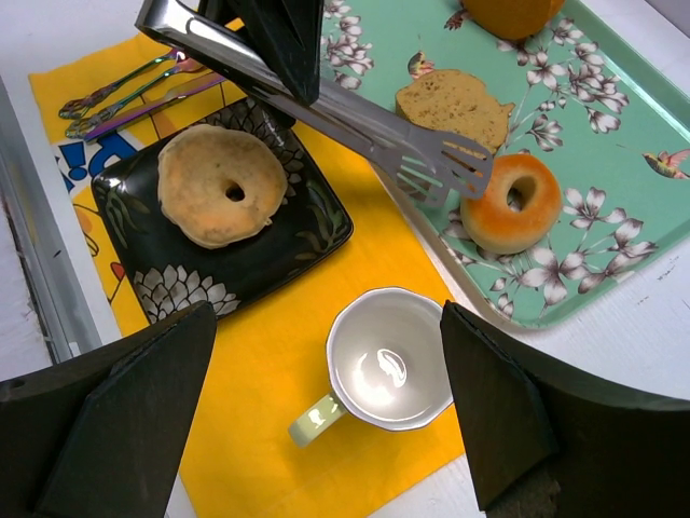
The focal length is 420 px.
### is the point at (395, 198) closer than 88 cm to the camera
yes

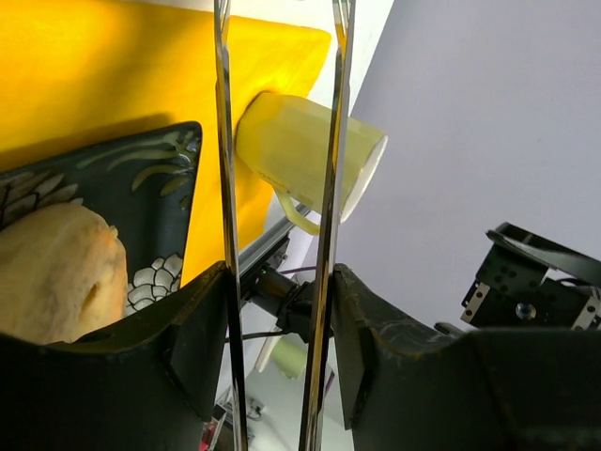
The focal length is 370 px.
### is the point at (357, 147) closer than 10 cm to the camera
no

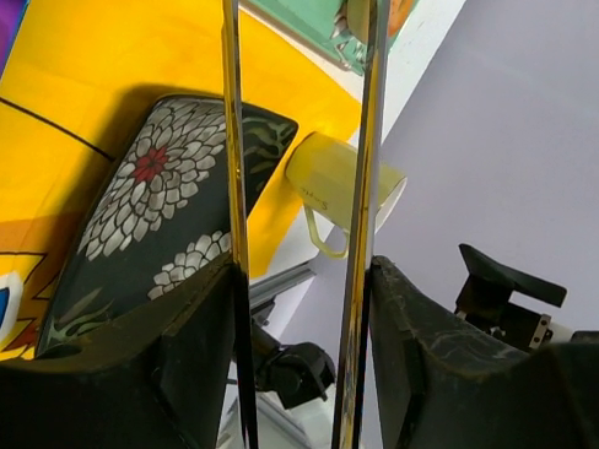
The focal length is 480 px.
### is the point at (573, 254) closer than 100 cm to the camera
yes

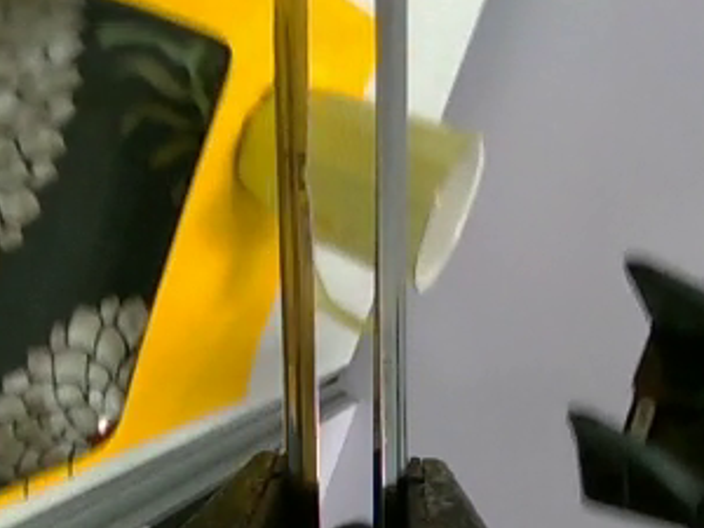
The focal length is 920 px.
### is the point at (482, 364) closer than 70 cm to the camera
no

